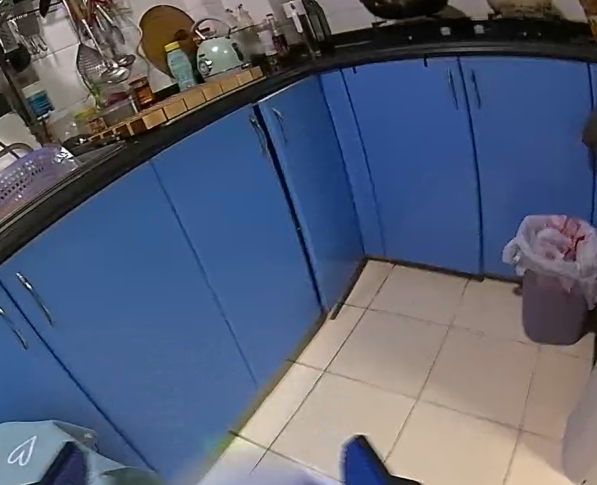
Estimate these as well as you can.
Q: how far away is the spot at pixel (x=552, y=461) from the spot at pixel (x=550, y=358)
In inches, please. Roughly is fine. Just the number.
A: 13
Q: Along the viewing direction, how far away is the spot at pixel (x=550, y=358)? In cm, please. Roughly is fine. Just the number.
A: 99
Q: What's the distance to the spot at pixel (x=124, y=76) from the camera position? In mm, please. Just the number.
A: 1180
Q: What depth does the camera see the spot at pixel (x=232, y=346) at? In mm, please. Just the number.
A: 989
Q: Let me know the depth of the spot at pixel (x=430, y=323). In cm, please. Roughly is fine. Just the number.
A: 124
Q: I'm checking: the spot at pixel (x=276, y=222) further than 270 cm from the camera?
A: nope
